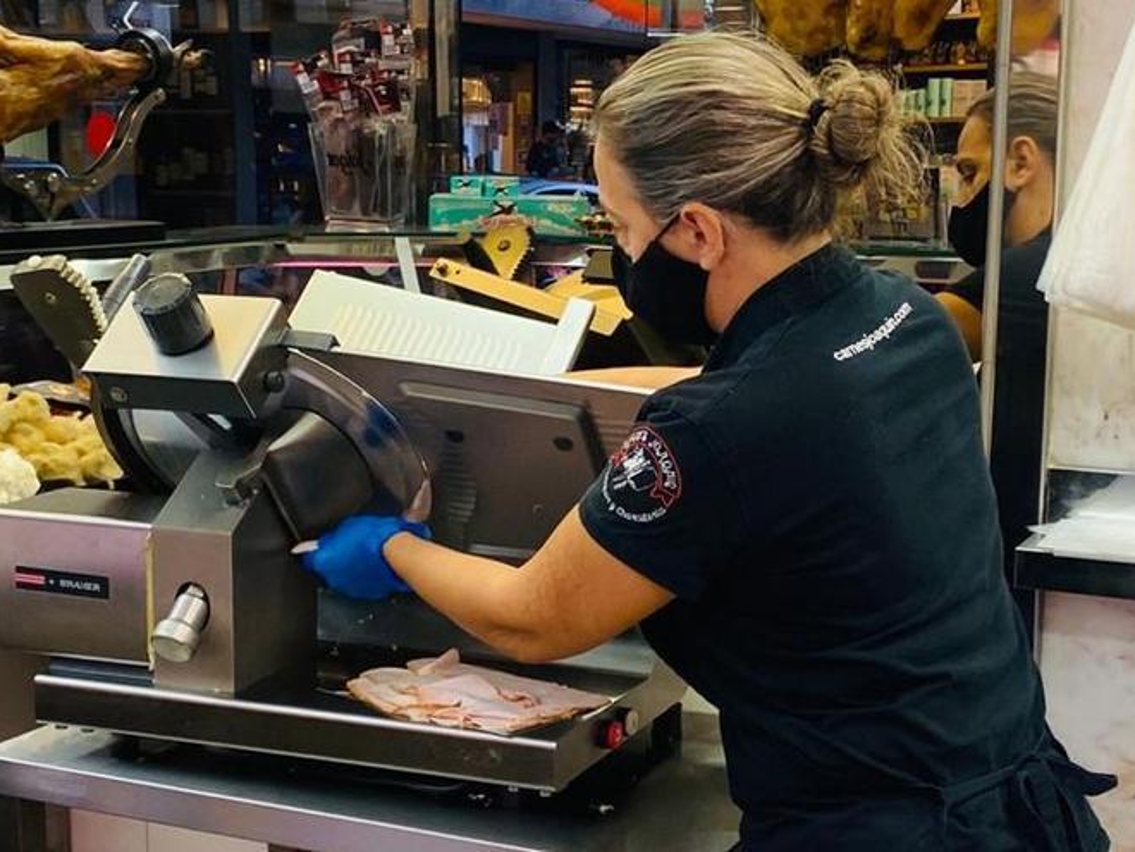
From the camera, how far is the metal ham clamp located at column 119, row 143? Use meters. Tell me briefly. Answer: Roughly 3.23 meters from the viewpoint.
Tell me how far it is between the meat slicer located at column 281, row 482 and the ham holder stand located at column 61, row 183. Use meters. Tell me briefly. Answer: About 1.37 meters, straight-line.
Which is nearer in depth, the ham holder stand located at column 61, row 183 or the sliced ham on tray located at column 470, row 697? Tell me briefly. Answer: Should be the sliced ham on tray.
depth from camera for the meat slicer located at column 281, row 482
Use meters. Tell me briefly. Answer: About 1.89 meters.
Determine the distance from the metal ham clamp located at column 119, row 143 to the sliced ham on tray located at column 470, row 697. Use meters. Answer in a sentence. Answer: My estimate is 1.53 meters.
